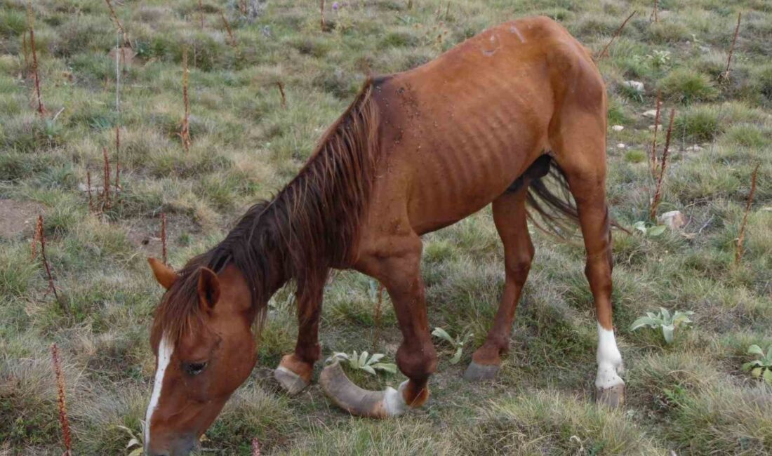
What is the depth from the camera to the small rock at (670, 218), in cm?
514.5
